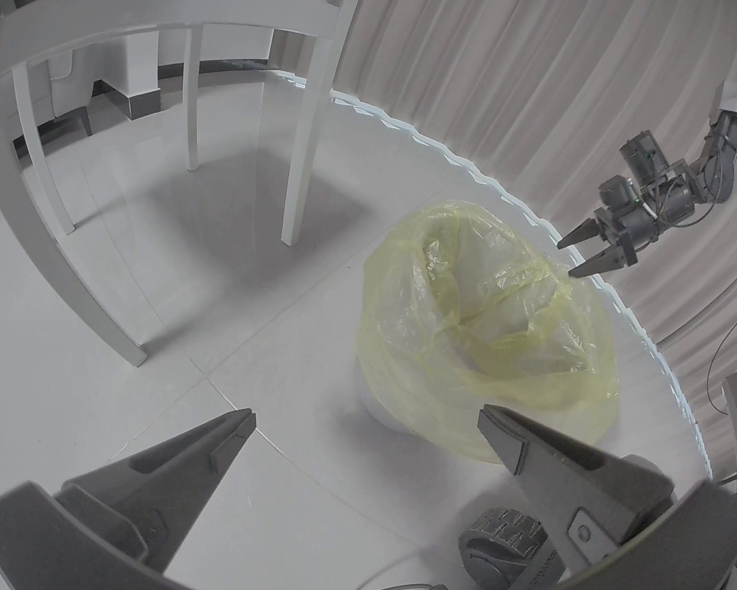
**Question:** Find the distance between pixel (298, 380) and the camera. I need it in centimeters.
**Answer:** 32.8

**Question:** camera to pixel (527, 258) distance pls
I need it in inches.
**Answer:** 10.1

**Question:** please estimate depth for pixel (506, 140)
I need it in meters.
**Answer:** 1.034

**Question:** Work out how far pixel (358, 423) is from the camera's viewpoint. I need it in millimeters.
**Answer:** 321

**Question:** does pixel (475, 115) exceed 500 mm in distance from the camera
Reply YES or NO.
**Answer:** YES

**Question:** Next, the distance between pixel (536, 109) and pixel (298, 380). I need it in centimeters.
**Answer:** 148.3

